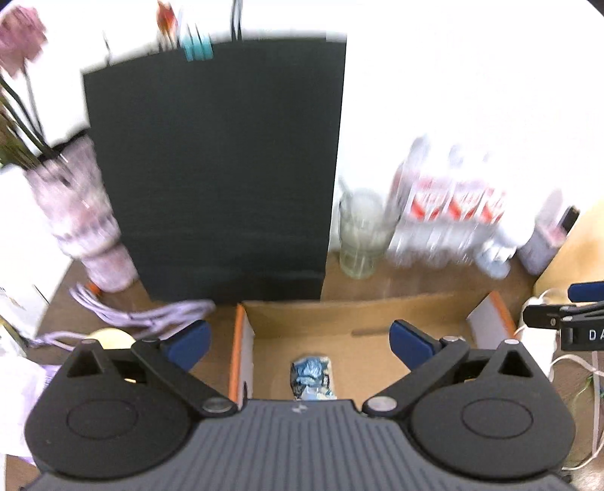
(1) Can you tell if the point at (508, 350) is closer to the camera than the point at (125, 53)?
Solution: yes
(2) what depth is the point at (503, 278) at
Solution: 42.8 cm
(3) At what distance from the camera does the point at (433, 377) appear?
Solution: 7.0 cm
(4) what's the real distance the point at (227, 65) to the point at (354, 165)
Solution: 22.9 cm
